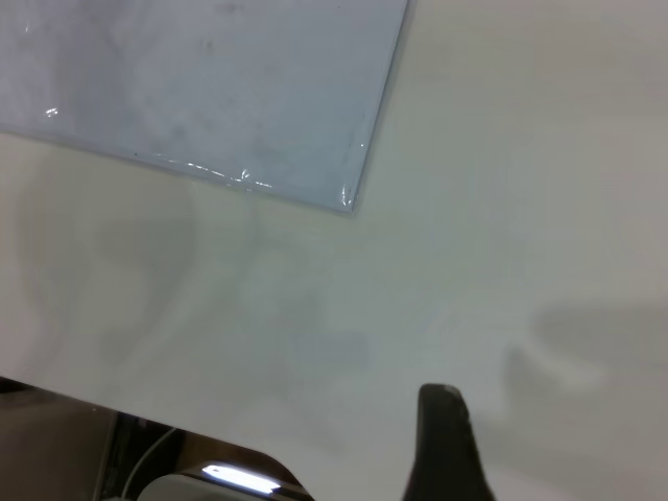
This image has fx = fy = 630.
<question>Can you tell how far the spot at pixel (476,90) is from the camera?
A: 1140mm
B: 666mm
C: 389mm</question>
<answer>C</answer>
<question>How far is the spot at pixel (281,162) located from the spot at pixel (265,263)?
A: 144mm
B: 68mm
C: 210mm
D: 99mm</question>
<answer>B</answer>
<question>In this picture, how far from the camera is the spot at pixel (261,246)?
A: 415mm
B: 1854mm
C: 878mm
D: 3917mm</question>
<answer>A</answer>
<question>How far into the scene is the spot at pixel (265,263), counting from the camera?
A: 414mm
B: 191mm</question>
<answer>A</answer>
<question>Please report the distance between the lens and the spot at pixel (568,194).
A: 1434mm
B: 370mm
C: 913mm
D: 581mm</question>
<answer>B</answer>
<question>How much distance separates the camera from the spot at pixel (281,162)?
A: 417mm
B: 231mm
C: 753mm</question>
<answer>A</answer>
